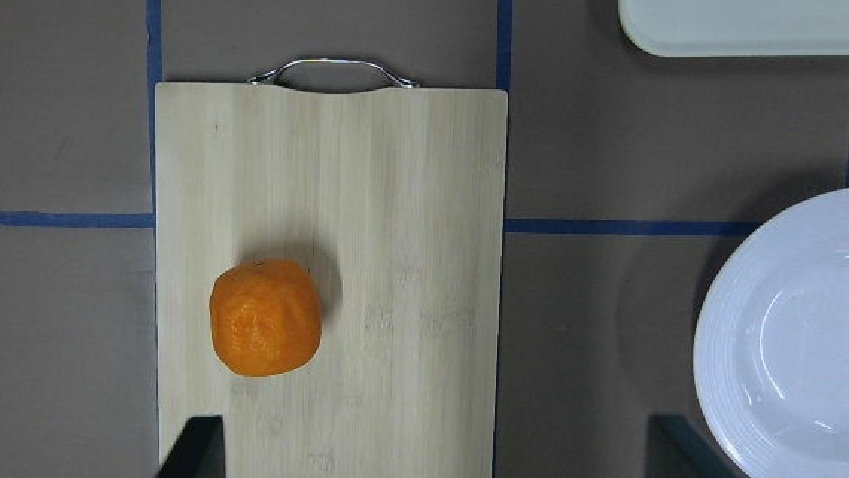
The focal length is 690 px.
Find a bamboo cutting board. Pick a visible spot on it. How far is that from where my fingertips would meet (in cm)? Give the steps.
Where the fingertips would meet: at (430, 435), depth ≈ 16.0 cm
Bamboo cutting board: at (377, 188), depth ≈ 47.7 cm
Ahead = object depth - fingertip depth = 47.7 - 16.0 = 31.7 cm
Right of the fingertips ≈ -1.2 cm
Down from the fingertips ≈ -5.7 cm
Total distance = √(ahead² + right² + down²) = √(31.7² + (-1.2)² + (-5.7)²) = 32.2 cm
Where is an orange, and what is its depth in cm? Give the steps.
Position in the image: (264, 300)
Edge pixels: (265, 259), (265, 374)
Span in the image = 374 - 259 = 115 px
True span ≈ 7.2 cm
Distance = focal length × true span / span in the image = 690 × 7.2 / 115 = 43.2 cm
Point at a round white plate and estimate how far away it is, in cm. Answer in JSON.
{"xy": [770, 344], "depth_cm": 47.4}
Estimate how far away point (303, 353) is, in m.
0.433
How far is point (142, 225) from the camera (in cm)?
50.2
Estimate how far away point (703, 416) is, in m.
0.494
